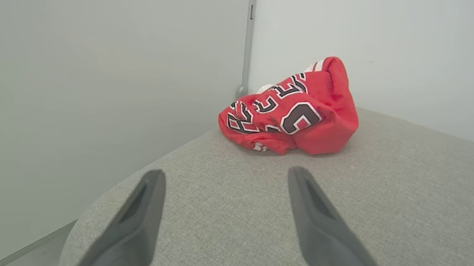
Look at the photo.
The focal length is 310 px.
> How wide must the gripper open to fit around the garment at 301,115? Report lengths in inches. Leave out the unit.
3.6
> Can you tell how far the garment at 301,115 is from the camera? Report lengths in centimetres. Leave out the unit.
35.8
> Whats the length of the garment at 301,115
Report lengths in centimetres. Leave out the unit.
15.2
